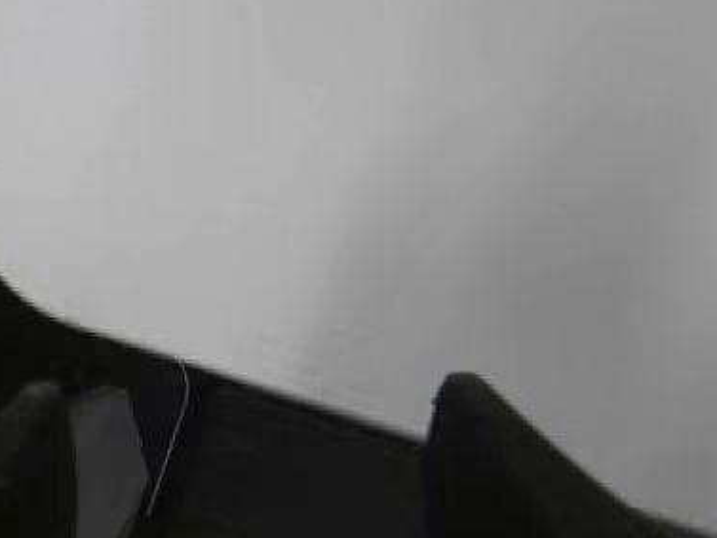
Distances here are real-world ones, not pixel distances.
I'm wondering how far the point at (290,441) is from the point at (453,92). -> 1003 millimetres
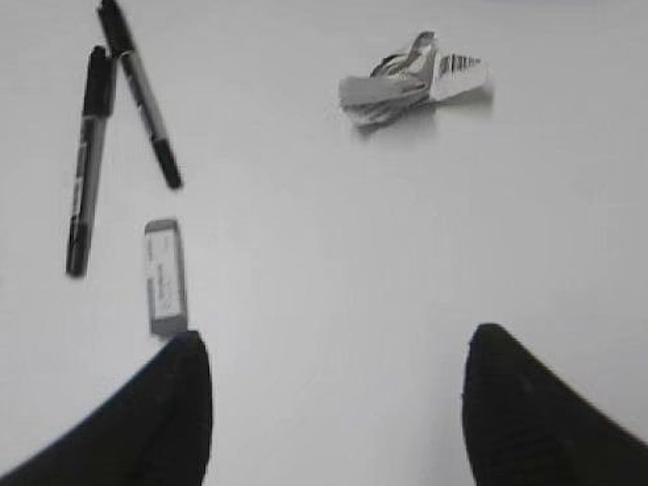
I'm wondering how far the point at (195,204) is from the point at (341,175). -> 79 millimetres
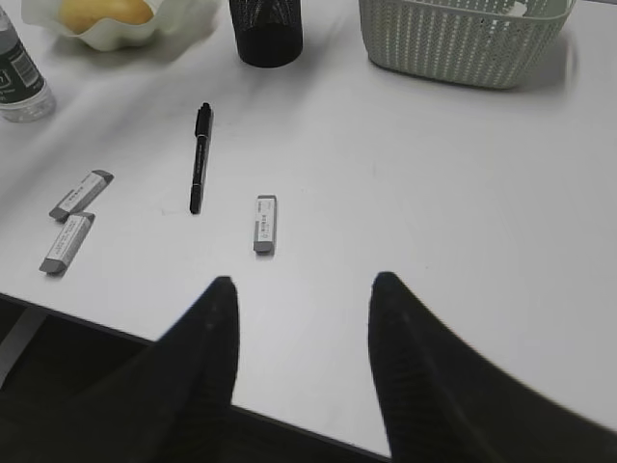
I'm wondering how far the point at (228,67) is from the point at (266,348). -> 322 millimetres
